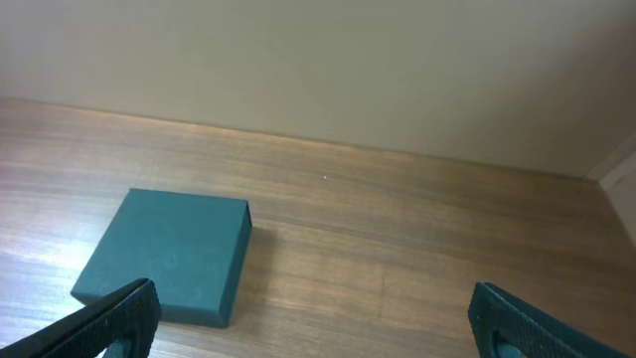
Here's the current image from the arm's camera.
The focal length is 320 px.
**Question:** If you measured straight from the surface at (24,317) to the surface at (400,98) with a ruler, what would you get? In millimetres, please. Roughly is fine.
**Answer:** 724

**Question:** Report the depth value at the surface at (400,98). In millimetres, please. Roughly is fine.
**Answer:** 641

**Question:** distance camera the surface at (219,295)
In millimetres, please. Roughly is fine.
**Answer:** 434

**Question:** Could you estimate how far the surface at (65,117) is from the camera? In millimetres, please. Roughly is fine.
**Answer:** 758

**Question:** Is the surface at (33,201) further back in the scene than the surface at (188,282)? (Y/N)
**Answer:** Y.

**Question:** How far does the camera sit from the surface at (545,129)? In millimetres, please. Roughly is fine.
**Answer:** 644

